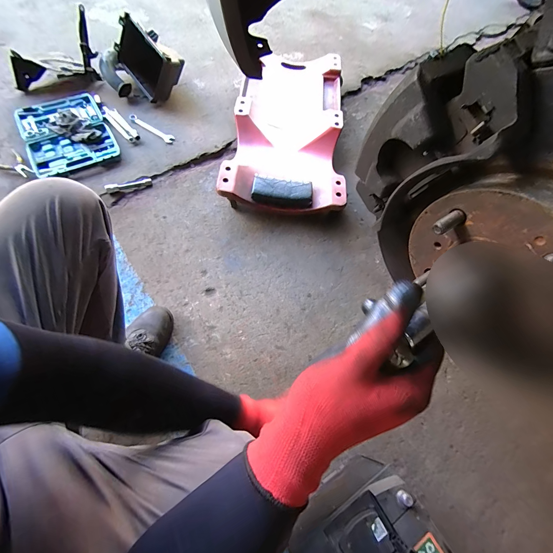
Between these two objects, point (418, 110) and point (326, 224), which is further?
point (326, 224)

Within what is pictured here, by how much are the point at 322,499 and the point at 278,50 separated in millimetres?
1896

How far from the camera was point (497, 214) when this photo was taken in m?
0.203

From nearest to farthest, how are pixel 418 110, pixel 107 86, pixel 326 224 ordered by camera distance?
pixel 418 110, pixel 326 224, pixel 107 86

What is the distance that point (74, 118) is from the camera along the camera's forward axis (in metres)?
1.001

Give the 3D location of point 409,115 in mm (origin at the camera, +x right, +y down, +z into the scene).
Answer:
(103, -125, 211)

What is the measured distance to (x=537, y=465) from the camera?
27.10 inches

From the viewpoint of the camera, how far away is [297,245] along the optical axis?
917 millimetres

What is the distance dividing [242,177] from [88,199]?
55.2cm

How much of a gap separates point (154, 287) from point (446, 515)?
92.1 cm

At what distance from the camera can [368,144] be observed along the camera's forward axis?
259 mm

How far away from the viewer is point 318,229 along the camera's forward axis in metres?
0.951

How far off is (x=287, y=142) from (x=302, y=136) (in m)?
0.068

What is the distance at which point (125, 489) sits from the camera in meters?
0.285

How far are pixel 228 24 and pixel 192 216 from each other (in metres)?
0.695

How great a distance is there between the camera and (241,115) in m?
1.036

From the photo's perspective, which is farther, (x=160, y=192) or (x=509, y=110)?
(x=160, y=192)

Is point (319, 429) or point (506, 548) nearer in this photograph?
point (319, 429)

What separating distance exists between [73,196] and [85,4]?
1.874 m

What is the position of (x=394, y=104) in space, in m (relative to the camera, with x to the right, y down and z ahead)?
(0.095, -0.139, 0.219)

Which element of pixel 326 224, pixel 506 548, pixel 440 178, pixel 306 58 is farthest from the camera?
pixel 306 58

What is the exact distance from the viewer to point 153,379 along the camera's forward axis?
12.68 inches

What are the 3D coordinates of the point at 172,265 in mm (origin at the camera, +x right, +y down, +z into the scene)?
(-323, -35, 844)
